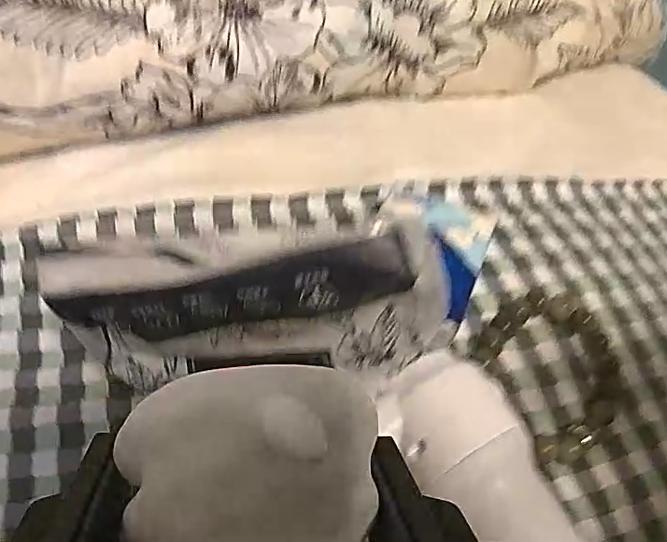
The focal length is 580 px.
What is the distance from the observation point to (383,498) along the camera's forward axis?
0.302 feet

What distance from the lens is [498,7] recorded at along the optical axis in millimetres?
380

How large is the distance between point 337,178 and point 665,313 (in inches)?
7.45

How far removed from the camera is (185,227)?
0.265 m

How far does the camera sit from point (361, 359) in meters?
0.174

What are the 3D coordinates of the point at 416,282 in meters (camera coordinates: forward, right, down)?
(0.148, 0.021, 0.003)

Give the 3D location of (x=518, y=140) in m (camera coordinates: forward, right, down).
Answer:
(0.371, 0.127, -0.088)

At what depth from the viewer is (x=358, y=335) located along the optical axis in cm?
16.6

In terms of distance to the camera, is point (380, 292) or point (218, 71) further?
point (218, 71)

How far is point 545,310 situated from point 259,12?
22.0cm

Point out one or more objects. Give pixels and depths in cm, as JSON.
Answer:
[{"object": "white bottle", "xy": [489, 468], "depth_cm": 16.5}, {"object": "floral pouch", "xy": [227, 309], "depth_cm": 15.7}]

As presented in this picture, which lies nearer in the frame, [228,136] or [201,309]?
[201,309]

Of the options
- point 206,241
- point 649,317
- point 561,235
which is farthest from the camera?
point 561,235

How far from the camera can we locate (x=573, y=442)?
20.8cm

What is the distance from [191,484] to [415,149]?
0.955ft

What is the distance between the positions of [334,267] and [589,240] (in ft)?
0.671

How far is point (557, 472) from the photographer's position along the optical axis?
19.8 cm

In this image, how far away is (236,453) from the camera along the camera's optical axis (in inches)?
3.39
